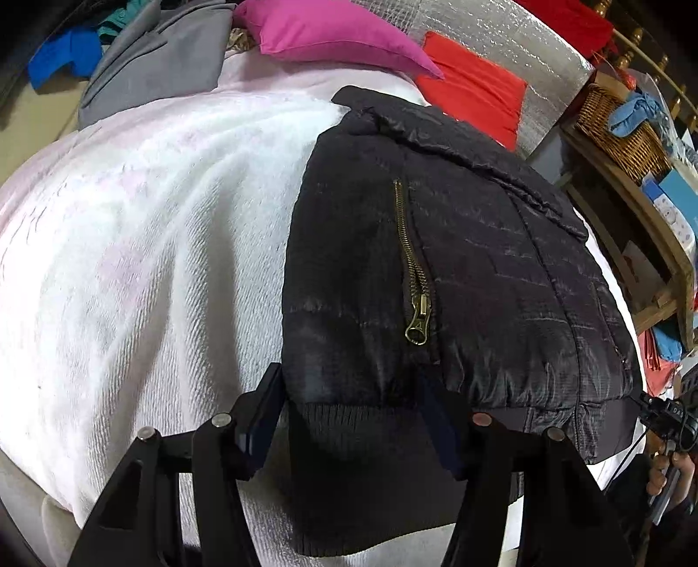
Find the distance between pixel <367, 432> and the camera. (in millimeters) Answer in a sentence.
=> The distance from the camera to pixel <367, 432> is 102 mm.
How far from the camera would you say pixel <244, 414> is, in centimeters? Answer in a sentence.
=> In camera coordinates, pixel <244, 414> has a depth of 7.8 cm.
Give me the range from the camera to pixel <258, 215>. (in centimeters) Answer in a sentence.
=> Pixel <258, 215> lies at roughly 16.8 cm from the camera.
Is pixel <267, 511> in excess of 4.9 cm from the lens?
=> yes
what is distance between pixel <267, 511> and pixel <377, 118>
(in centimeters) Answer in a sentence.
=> Measured point to point, pixel <267, 511> and pixel <377, 118> are 35.4 cm apart.
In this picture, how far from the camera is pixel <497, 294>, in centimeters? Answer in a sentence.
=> In camera coordinates, pixel <497, 294> has a depth of 17.2 cm.
